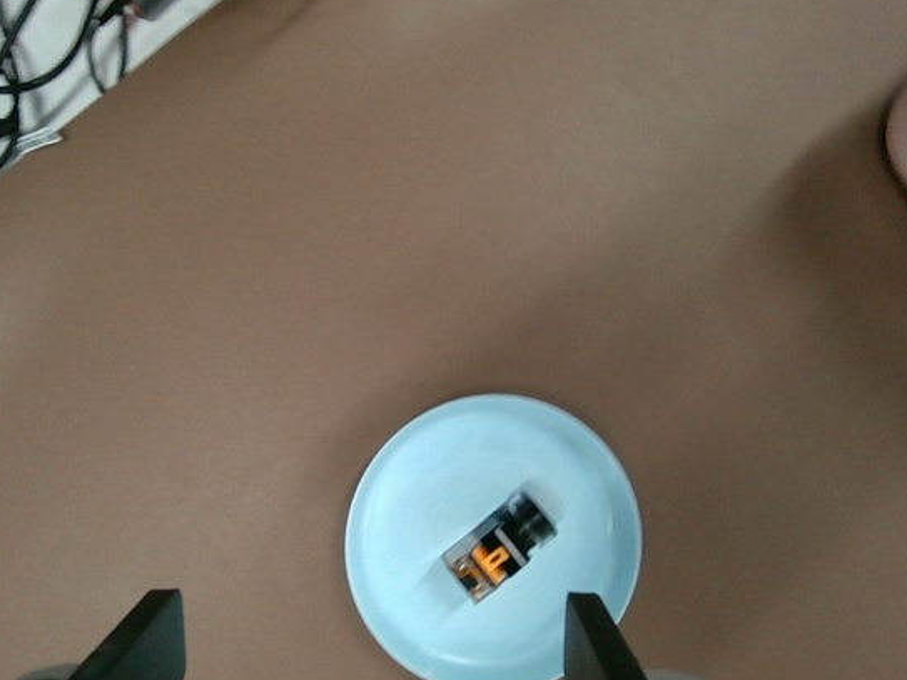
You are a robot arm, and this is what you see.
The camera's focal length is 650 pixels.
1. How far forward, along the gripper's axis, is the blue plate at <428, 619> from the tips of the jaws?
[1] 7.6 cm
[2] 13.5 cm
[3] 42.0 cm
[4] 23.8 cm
4
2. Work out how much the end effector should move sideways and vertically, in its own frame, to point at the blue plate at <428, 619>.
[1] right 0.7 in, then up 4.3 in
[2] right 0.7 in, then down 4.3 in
2
